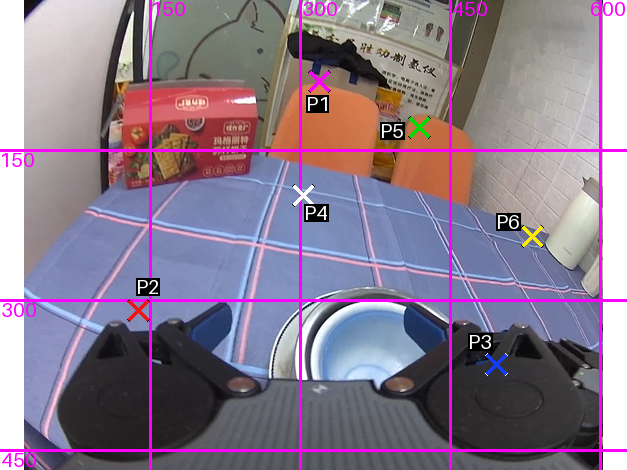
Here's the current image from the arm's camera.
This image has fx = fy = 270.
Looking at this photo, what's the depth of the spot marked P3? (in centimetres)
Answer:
6.0cm.
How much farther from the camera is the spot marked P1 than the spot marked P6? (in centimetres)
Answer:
43.3cm.
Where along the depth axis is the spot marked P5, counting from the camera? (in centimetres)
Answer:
93.7cm.
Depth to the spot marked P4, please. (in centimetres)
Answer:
44.7cm.
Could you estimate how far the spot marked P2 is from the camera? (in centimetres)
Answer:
20.5cm.
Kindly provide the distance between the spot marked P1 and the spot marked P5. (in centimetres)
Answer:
48.0cm.
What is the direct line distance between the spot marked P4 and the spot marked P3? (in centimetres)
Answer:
41.1cm.
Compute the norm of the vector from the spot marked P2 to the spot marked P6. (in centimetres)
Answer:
88.4cm.
